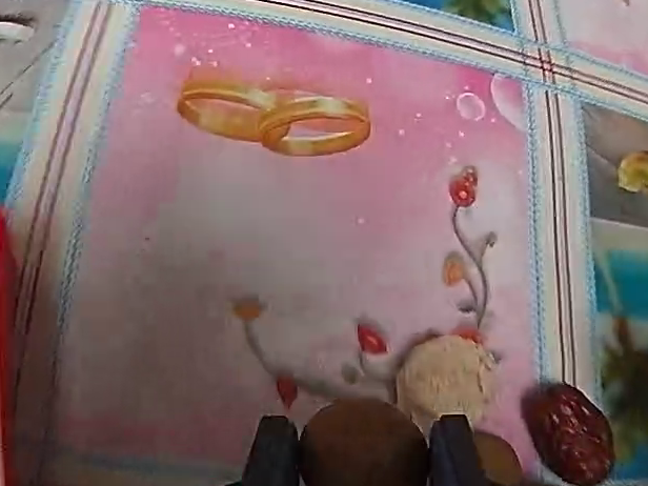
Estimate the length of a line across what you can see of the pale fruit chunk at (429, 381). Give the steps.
True span ~ 2.4 cm
Opposite edges: (395, 383), (494, 378)
Span in the image = sqrt((494 - 395)**2 + (383 - 378)**2) = 99 px
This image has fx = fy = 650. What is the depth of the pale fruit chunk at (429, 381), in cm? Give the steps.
Depth = focal length * true span / span in the image = 650 * 2.4 / 99 = 15.8 cm
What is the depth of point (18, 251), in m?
0.142
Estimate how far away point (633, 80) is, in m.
0.225
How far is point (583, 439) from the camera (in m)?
0.154
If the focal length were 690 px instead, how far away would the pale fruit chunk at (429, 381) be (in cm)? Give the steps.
Depth = focal length * true span / span in the image = 690 * 2.4 / 99 = 16.7 cm
